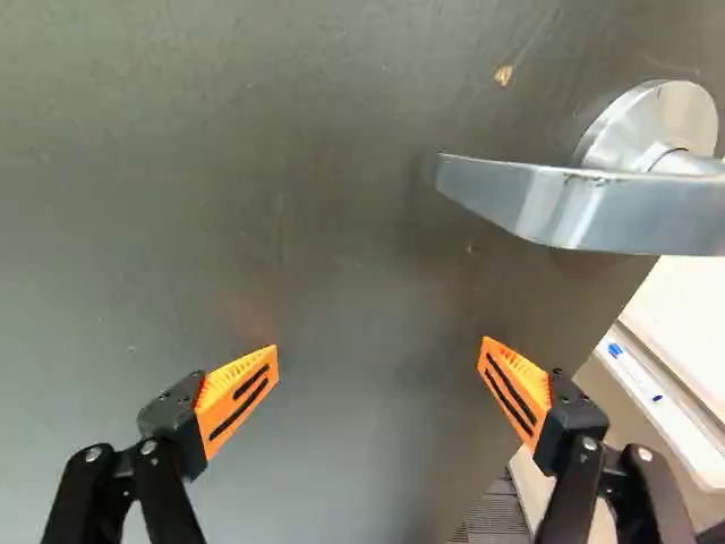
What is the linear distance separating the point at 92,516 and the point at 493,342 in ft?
0.616

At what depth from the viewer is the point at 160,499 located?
8.4 centimetres

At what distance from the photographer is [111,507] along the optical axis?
0.284ft

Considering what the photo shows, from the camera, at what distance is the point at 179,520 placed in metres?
0.076

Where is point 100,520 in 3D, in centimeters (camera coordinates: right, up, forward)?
(-8.3, -7.3, 7.8)

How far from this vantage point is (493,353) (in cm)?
16.4

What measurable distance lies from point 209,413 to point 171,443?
18 mm

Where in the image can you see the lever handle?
(589, 212)

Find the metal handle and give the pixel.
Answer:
[612,212]

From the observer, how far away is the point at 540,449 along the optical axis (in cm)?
11.7

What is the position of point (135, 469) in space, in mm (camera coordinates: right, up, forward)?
(-83, -66, 93)

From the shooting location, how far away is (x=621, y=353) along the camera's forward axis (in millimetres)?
519

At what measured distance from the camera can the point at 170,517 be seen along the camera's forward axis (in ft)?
0.252

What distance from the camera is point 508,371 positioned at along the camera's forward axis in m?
0.146
